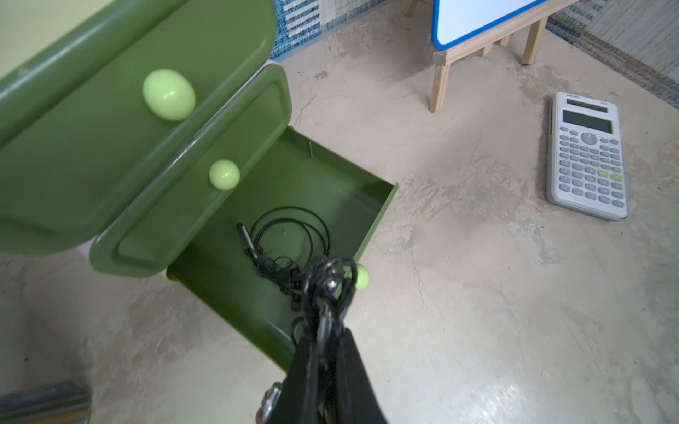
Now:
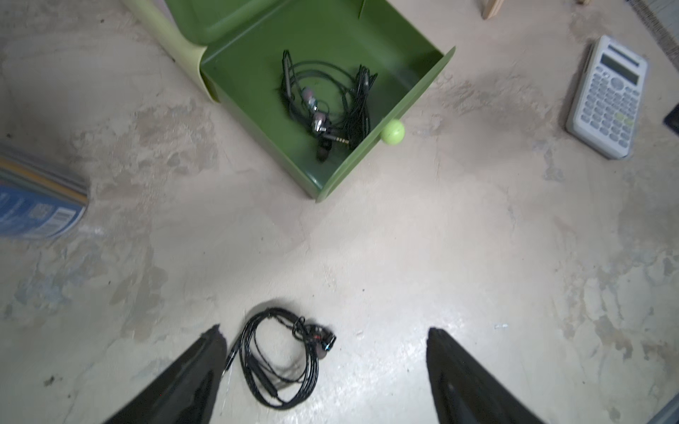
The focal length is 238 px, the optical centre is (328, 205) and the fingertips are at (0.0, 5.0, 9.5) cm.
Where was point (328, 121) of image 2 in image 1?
[296, 271]
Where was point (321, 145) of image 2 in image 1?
[293, 299]
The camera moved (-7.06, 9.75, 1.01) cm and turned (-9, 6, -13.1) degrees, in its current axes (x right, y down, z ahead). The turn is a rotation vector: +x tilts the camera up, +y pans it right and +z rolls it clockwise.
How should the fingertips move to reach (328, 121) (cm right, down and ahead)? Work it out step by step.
Same point in image 1: (296, 271)
Lens distortion: small, but non-square pixels can throw off triangulation
Depth ≈ 25.0 cm
Right of the camera ≈ 0.0 cm
Down from the camera ≈ -8.3 cm
From the fingertips = (right, down, depth) - fingertips = (0.0, -8.3, 25.0) - (0.0, 5.0, 9.5) = (0.0, -13.3, 15.5) cm
Between the fingers? no
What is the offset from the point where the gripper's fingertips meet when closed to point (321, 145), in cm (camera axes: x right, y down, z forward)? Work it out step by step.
Same point in image 1: (293, 299)
Lens distortion: small, but non-square pixels can throw off triangulation
Depth ≈ 24.9 cm
Right of the camera ≈ -0.7 cm
Down from the camera ≈ -5.9 cm
From the fingertips = (right, down, depth) - fingertips = (-0.7, -5.9, 24.9) - (0.0, 5.0, 9.5) = (-0.7, -10.9, 15.4) cm
Between the fingers? no
